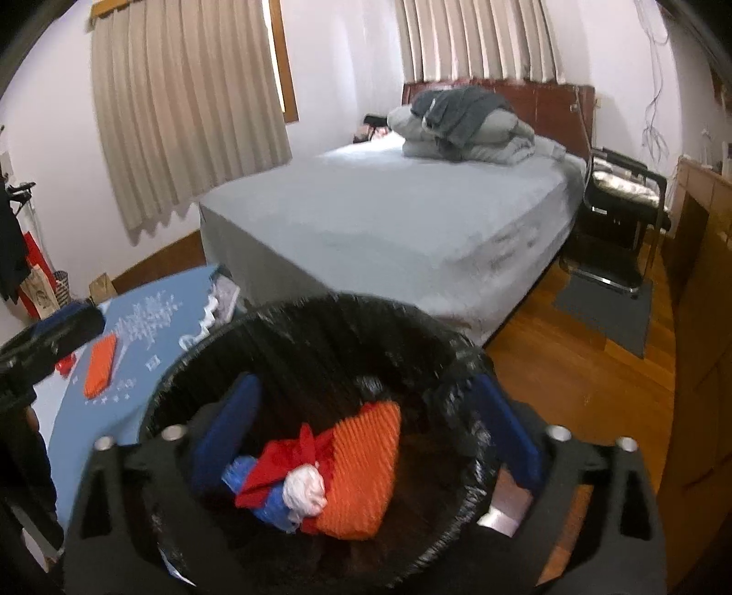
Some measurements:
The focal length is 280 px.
<question>The orange packet @ (366, 462) vs the bed @ (403, 220), which is nearer the lens? Use a full sentence.</question>
<answer>The nearer to the camera, of the orange packet @ (366, 462) and the bed @ (403, 220), is the orange packet.</answer>
<question>The grey mat @ (604, 316) vs the black-lined trash bin @ (320, 330), which is nearer the lens? Use a full sentence.</question>
<answer>The nearer to the camera, of the grey mat @ (604, 316) and the black-lined trash bin @ (320, 330), is the black-lined trash bin.</answer>
<question>Pixel (275, 228) vs pixel (331, 238), which is nearer the lens? Use a full sentence.</question>
<answer>The nearer to the camera, of pixel (275, 228) and pixel (331, 238), is pixel (331, 238).</answer>
<question>Pixel (175, 433) vs pixel (416, 261), which is nearer the lens? Use a full sentence.</question>
<answer>The nearer to the camera, of pixel (175, 433) and pixel (416, 261), is pixel (175, 433).</answer>
<question>Pixel (552, 263) vs pixel (547, 320), which is nearer the lens? Use a full sentence.</question>
<answer>The nearer to the camera, of pixel (552, 263) and pixel (547, 320), is pixel (547, 320).</answer>
<question>Distance from the bed @ (403, 220) to pixel (175, 433)? A rough figure will do. Use a full sentence.</question>
<answer>The direct distance between pixel (175, 433) and the bed @ (403, 220) works out to 62 cm.</answer>
<question>Roughly how far is the grey mat @ (604, 316) from the black-lined trash bin @ (320, 330) in the actual scene? A rough figure will do. Use a full sentence.</question>
<answer>A straight line from the grey mat @ (604, 316) to the black-lined trash bin @ (320, 330) would be 115 cm long.</answer>
